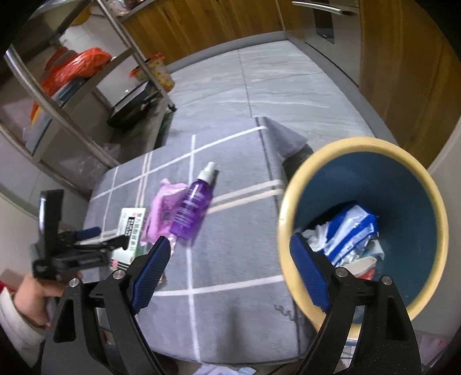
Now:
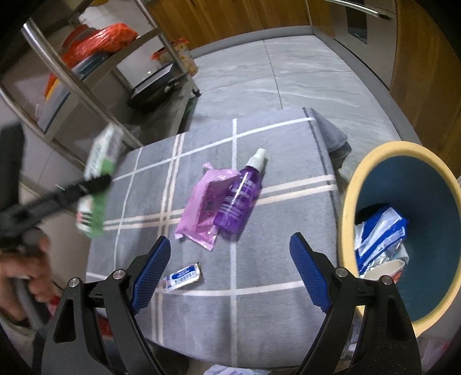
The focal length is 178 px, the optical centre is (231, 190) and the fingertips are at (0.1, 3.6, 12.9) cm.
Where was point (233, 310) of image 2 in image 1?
[191, 307]
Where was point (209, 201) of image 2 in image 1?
[166, 212]
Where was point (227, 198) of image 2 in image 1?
[179, 208]
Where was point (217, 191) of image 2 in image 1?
[171, 203]
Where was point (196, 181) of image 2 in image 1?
[155, 195]
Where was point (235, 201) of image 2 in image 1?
[187, 211]
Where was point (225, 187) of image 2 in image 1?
[178, 199]
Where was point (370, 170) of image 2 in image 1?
[316, 171]
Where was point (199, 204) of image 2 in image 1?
[157, 216]
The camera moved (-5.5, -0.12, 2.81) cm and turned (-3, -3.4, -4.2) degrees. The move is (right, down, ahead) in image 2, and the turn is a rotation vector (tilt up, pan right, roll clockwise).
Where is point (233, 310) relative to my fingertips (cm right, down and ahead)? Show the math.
Match in image 1: (191, 307)
Lens distortion: too large to triangulate
Depth ~ 18.1 cm
Right of the camera ~ 0.2 cm
Down from the camera ~ 14.7 cm
Offset = (right, down, depth) - fingertips = (0.2, 14.7, 18.1) - (0.1, 3.6, 12.9) = (0.1, 11.1, 5.2) cm
Between the fingers? no
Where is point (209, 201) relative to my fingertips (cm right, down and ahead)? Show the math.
Match in image 1: (166, 212)
Lens distortion: too large to triangulate
Depth ~ 22.0 cm
Right of the camera = (x - centre x) * depth / focal length = (209 - 231) * 22.0 / 178 = -2.7 cm
Down from the camera = (y - centre y) * depth / focal length = (201 - 190) * 22.0 / 178 = 1.4 cm
Offset = (right, down, depth) - fingertips = (-2.7, 1.4, 22.0) - (0.1, 3.6, 12.9) = (-2.8, -2.2, 9.1) cm
Between the fingers? no
